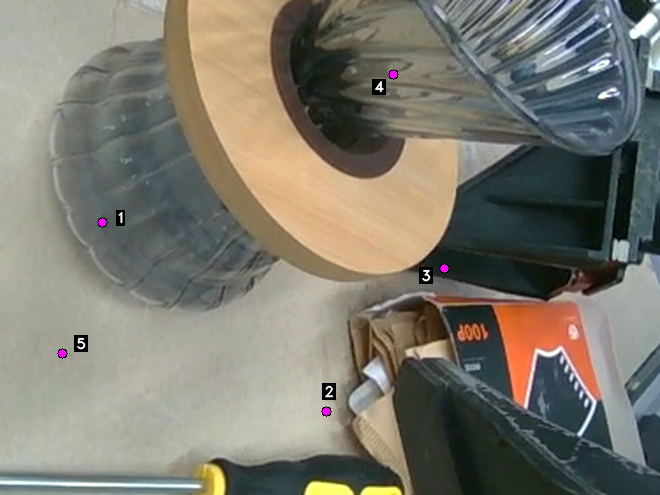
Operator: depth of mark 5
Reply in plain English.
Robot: The depth is 25.9 cm.
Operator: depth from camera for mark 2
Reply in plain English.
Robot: That's 35.4 cm.
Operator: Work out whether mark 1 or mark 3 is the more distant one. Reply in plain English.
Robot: mark 3
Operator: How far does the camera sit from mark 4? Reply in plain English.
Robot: Mark 4 sits about 18.6 cm away.
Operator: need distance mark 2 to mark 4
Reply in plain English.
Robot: It's about 20.5 cm.
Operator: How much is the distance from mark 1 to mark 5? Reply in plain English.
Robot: It comes to 4.9 cm.
